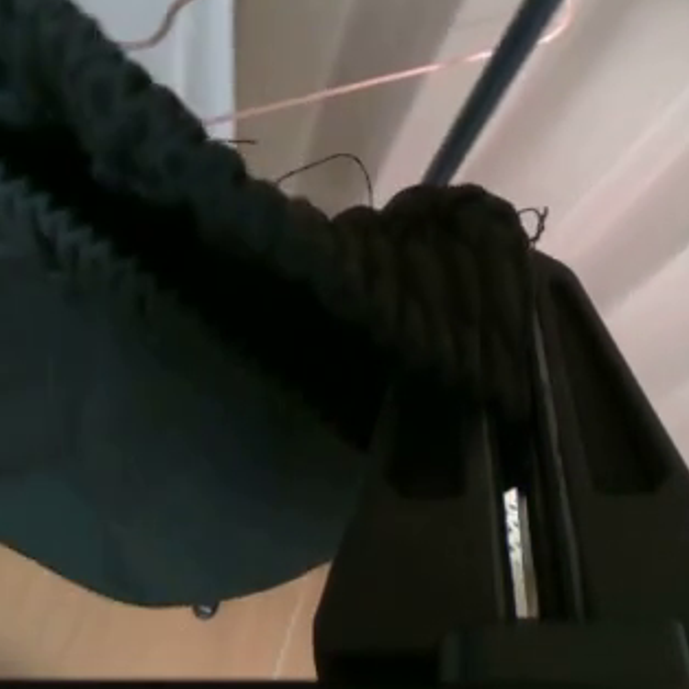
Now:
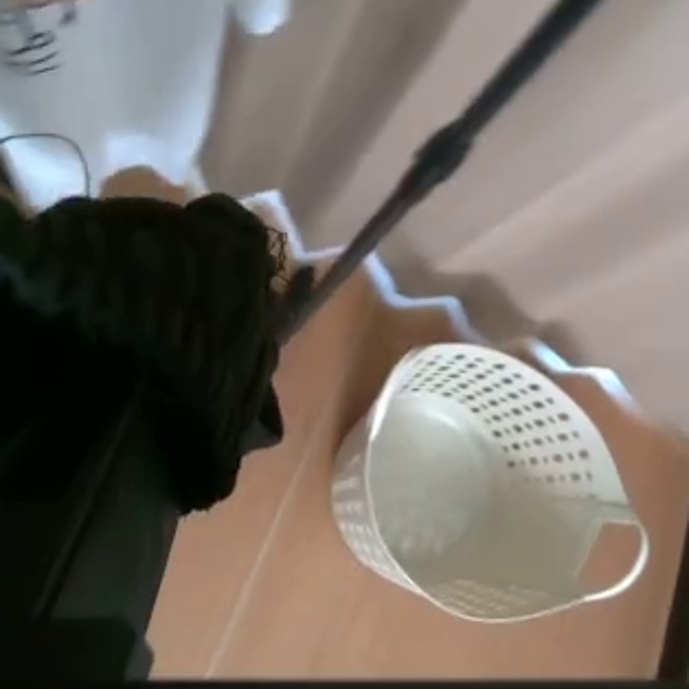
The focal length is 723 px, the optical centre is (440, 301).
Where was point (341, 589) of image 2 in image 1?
out of view
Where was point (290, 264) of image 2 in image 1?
hidden
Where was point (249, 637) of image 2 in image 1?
out of view
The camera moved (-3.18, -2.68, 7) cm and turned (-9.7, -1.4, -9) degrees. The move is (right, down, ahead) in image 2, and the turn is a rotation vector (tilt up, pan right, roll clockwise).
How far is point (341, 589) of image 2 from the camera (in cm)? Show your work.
In image 1: out of view, so can't triangulate
Depth by eye ≈ 122.5 cm
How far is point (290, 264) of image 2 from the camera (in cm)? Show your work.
In image 1: hidden, so can't triangulate
Depth by eye ≈ 133.7 cm
